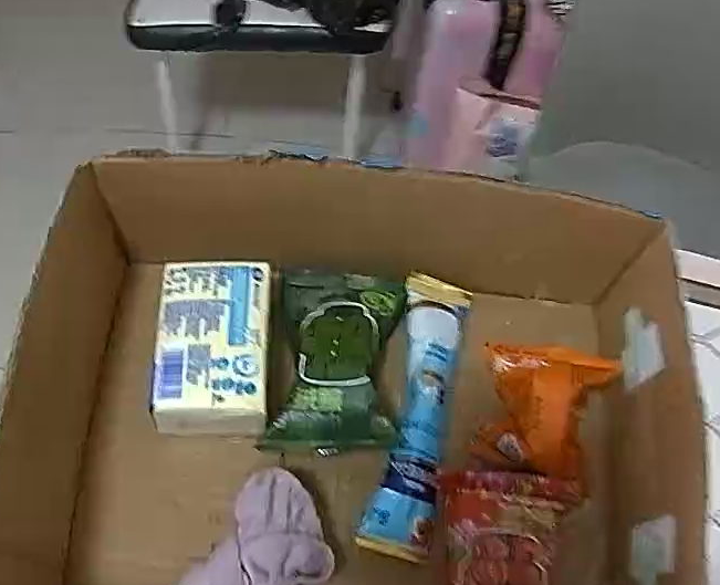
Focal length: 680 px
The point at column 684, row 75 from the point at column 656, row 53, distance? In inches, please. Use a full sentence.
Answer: The point at column 684, row 75 and the point at column 656, row 53 sit about 2.2 inches from each other.
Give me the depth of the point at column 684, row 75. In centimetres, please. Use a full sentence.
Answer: In camera coordinates, the point at column 684, row 75 has a depth of 83.0 centimetres.
